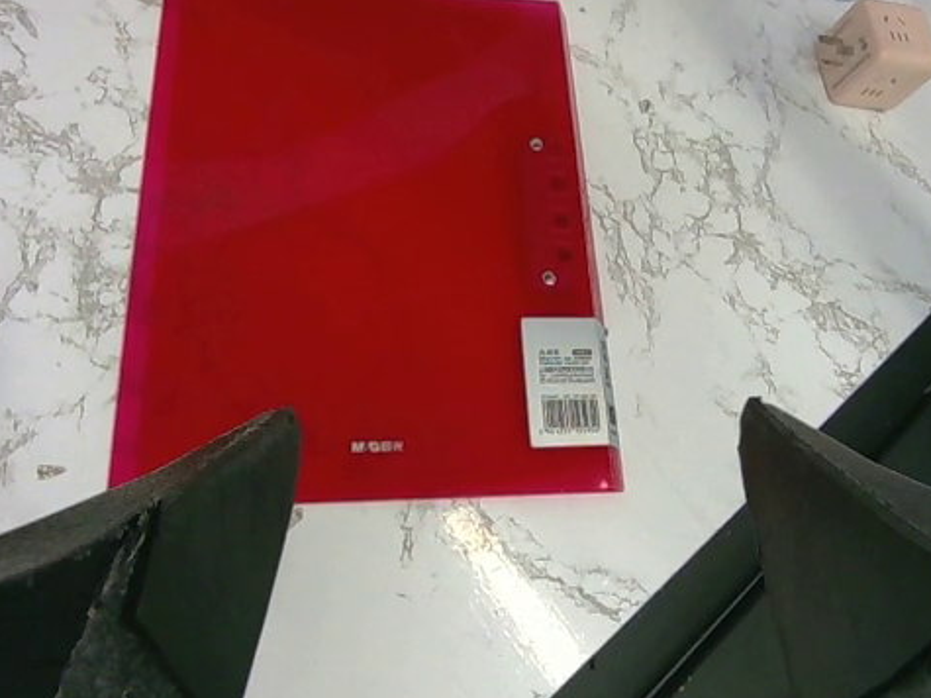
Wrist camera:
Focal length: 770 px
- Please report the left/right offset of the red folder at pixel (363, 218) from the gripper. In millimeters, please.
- left 84 millimeters
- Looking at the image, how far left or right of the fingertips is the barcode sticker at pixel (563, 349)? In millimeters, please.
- right 23 millimeters
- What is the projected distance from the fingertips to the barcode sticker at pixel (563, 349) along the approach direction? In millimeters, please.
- 173 millimeters
